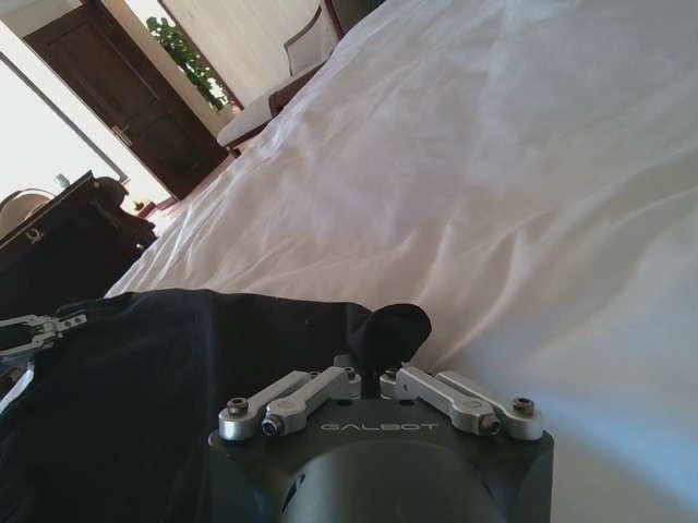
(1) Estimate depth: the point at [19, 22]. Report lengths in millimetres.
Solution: The point at [19, 22] sits about 3955 millimetres away.
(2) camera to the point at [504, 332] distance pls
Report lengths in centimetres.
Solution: I'd estimate 19.4 centimetres.
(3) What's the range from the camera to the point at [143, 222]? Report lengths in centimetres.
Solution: The camera is 365.9 centimetres from the point at [143, 222].
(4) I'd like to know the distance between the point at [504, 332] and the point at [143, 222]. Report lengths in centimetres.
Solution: approx 392.3 centimetres
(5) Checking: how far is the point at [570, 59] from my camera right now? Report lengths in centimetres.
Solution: Maybe 35.6 centimetres.
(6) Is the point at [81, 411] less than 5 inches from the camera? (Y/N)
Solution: N
